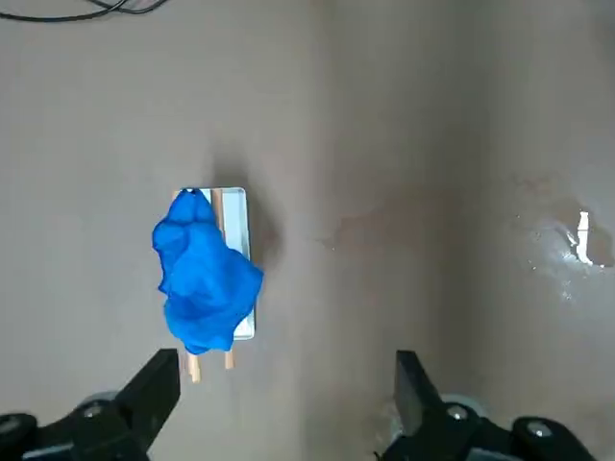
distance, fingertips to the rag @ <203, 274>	292 millimetres.
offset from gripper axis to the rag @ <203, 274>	Left by 117 millimetres; down by 27 millimetres.
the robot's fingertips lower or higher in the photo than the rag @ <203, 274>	Lower.
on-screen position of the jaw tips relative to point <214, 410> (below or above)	Above.
